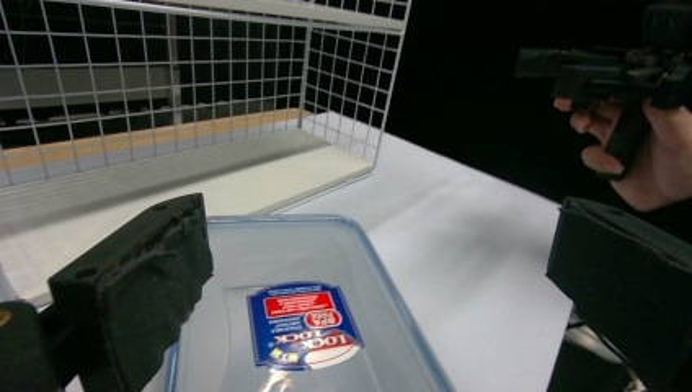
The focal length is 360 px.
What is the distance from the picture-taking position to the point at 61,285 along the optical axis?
0.053 metres

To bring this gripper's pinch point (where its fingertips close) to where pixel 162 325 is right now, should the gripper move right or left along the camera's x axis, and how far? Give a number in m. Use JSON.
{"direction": "left", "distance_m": 0.046}

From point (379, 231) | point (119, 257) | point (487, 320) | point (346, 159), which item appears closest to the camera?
point (119, 257)

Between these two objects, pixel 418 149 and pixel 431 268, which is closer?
pixel 431 268

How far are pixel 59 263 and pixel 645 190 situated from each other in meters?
0.494

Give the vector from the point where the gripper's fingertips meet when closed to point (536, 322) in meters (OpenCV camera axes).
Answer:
(0.152, 0.100, 0.186)

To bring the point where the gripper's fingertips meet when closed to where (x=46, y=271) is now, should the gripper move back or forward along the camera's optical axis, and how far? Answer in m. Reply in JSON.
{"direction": "forward", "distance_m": 0.131}

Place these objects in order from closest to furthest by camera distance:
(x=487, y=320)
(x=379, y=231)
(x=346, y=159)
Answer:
(x=487, y=320) → (x=379, y=231) → (x=346, y=159)

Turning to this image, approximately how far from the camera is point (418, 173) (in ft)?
1.767

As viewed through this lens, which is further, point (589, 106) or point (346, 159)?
point (346, 159)

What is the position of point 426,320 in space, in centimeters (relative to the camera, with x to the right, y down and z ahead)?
(6.4, 9.9, 28.0)

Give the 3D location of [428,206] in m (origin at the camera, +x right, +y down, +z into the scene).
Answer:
(0.104, 0.013, 0.451)

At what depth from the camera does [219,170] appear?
41.2 centimetres

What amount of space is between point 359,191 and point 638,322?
1.280ft

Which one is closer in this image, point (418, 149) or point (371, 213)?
point (371, 213)

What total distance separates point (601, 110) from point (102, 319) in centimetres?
40.3

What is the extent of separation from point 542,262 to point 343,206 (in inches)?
8.92

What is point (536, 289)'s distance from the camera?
339mm

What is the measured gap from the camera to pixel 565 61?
31.6cm

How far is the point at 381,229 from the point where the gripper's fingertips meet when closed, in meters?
0.276

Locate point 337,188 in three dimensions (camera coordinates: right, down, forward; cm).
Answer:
(-1.2, -1.0, 44.8)

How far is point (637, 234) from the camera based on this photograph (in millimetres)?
70

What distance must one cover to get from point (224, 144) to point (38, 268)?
26.5cm

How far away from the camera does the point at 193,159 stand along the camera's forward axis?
16.70 inches

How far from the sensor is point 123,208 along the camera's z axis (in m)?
0.320

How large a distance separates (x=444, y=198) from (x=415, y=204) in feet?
0.180

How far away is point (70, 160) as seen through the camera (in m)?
0.382
